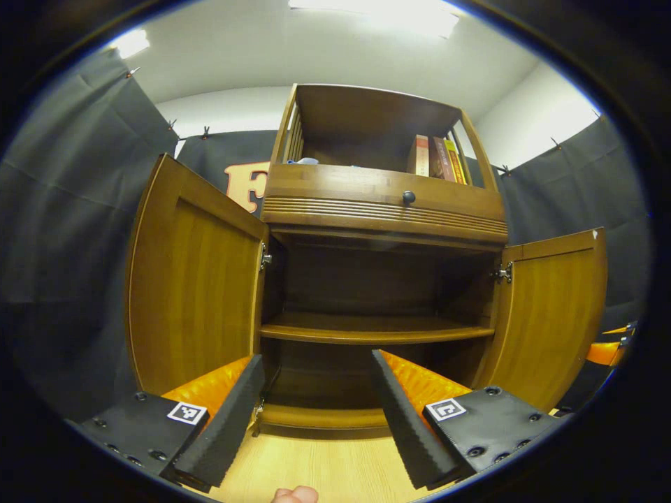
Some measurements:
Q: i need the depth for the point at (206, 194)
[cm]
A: 22.3 cm.
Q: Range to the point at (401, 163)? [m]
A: 0.849 m.
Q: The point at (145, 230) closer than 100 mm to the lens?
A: No.
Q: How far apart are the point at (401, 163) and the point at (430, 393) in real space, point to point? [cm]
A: 94.6 cm.
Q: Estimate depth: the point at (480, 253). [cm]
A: 50.8 cm.
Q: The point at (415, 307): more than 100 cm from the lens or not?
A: No.
